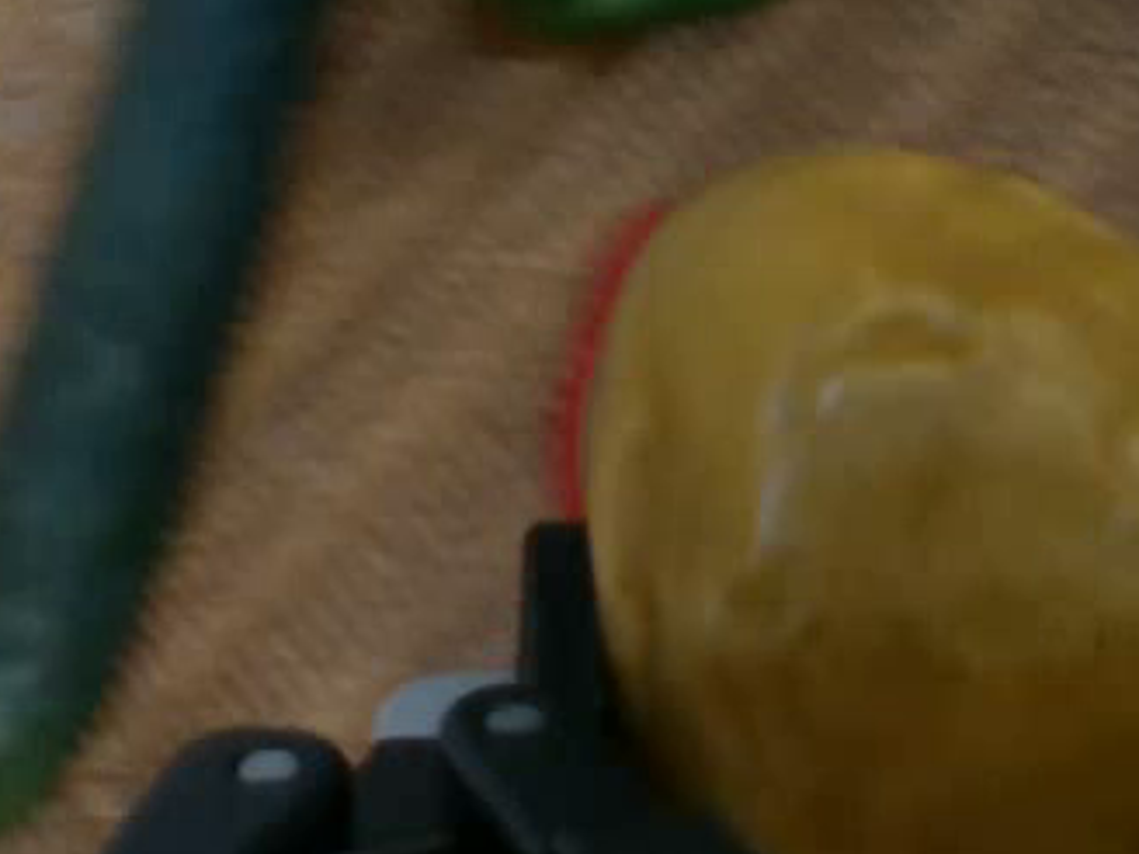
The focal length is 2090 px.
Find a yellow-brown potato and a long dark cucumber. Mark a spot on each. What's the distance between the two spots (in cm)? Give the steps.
Yellow-brown potato: at (911, 449), depth ≈ 14.2 cm
Long dark cucumber: at (78, 491), depth ≈ 37.2 cm
Difference across the image ≈ 10.5 cm
Depth difference = 37.2 - 14.2 = 23.0 cm
Straight-line distance = √(difference across the image² + depth difference²) = √(10.5² + 23.0²) = 25.3 cm
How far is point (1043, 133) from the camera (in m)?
0.368
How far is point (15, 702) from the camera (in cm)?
36.9
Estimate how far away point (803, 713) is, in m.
0.144
